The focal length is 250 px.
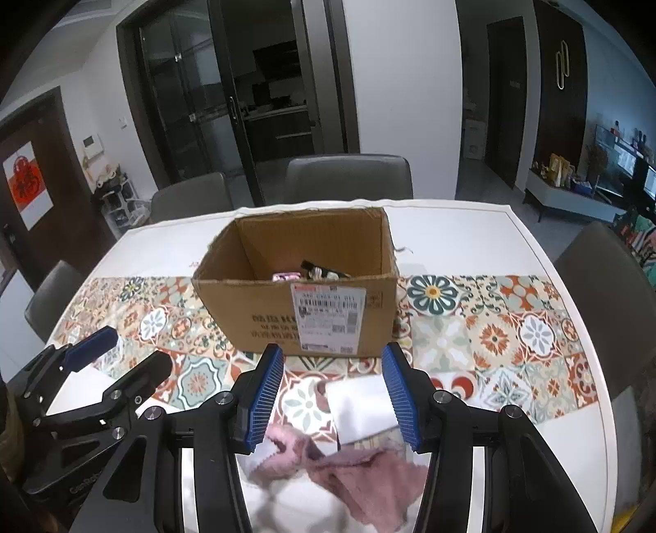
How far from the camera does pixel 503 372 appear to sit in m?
0.283

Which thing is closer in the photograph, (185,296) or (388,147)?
(185,296)

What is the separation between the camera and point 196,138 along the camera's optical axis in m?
1.381

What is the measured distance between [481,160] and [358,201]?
3.347 m

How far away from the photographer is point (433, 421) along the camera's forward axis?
0.208 ft

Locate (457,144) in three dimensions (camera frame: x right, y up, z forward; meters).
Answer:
(0.712, 0.780, 1.152)

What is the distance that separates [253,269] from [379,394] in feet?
0.963

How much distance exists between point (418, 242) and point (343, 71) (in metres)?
1.107

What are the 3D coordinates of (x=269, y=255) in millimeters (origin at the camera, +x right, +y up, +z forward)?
(-102, 44, 404)

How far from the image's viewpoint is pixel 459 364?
30.7 centimetres

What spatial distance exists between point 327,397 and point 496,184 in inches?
118.06

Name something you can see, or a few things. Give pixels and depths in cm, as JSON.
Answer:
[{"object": "pink fuzzy cloth", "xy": [348, 471], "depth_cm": 19.3}, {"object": "patterned tile runner", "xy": [512, 329], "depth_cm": 32.8}, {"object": "open cardboard box", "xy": [304, 303], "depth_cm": 26.0}, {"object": "white cloth", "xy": [361, 404], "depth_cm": 26.6}]

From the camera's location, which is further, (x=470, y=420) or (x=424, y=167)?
(x=424, y=167)

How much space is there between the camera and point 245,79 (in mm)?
2590

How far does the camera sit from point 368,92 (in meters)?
1.037

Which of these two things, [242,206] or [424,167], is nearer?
[424,167]

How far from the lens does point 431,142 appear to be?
1.178m

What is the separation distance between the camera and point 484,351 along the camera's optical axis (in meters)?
0.312
